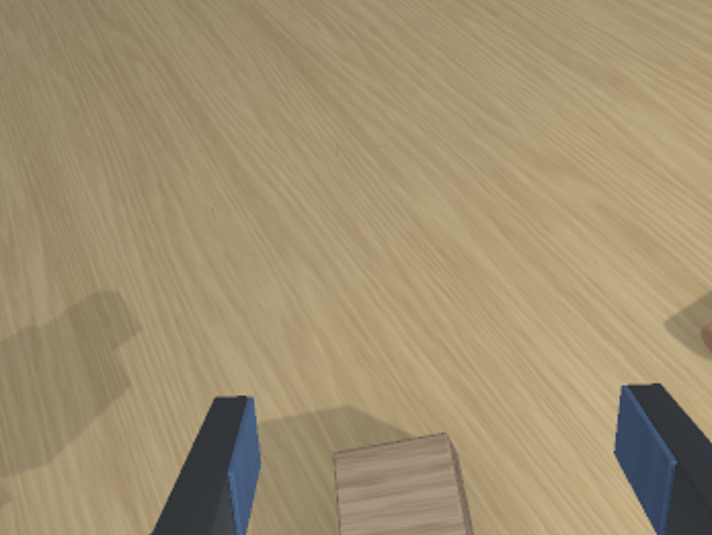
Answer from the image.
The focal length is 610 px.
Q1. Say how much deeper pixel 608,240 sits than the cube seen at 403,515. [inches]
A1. Roughly 2.8 in.

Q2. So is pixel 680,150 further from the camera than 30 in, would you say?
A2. no

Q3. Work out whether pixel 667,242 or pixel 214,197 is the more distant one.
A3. Pixel 214,197 is more distant.

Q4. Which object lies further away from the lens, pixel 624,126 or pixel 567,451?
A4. I'd go with pixel 624,126.

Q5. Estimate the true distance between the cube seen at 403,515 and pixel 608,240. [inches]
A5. The distance is about 6.3 in.

